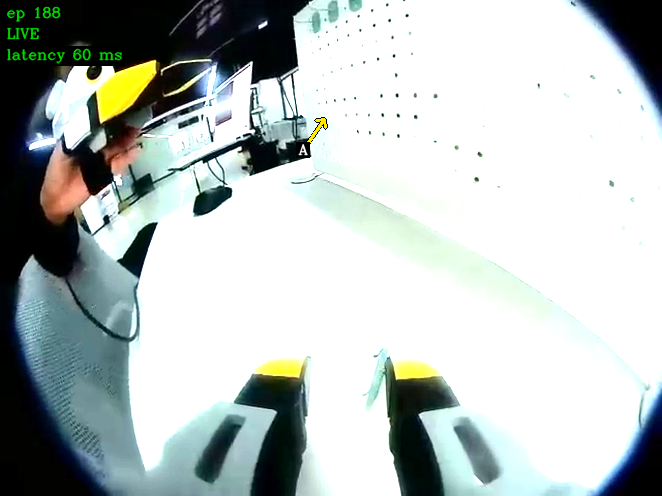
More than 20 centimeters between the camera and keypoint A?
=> Yes
